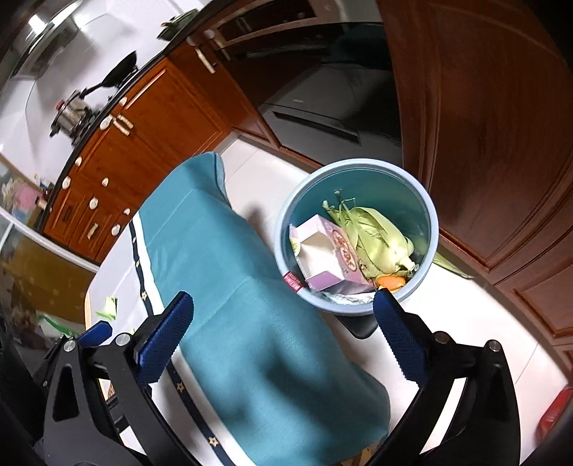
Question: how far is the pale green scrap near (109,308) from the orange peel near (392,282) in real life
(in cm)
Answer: 58.2 centimetres

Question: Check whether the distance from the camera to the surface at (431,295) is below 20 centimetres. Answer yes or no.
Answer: no

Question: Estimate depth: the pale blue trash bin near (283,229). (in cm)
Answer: 33.4 centimetres

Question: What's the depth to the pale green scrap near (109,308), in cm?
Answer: 35.9 centimetres

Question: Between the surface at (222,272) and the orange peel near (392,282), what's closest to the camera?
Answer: the surface at (222,272)

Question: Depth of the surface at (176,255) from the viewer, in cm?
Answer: 33.1 centimetres

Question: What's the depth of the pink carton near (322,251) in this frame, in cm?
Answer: 30.8 centimetres

